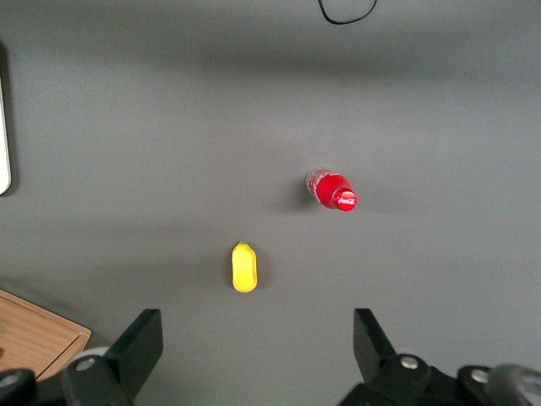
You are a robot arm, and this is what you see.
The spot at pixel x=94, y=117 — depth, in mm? 559
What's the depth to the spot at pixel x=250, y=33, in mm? 546
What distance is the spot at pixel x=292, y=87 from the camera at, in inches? 22.4
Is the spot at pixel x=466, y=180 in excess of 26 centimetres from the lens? Yes.
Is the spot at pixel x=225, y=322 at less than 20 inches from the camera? No.
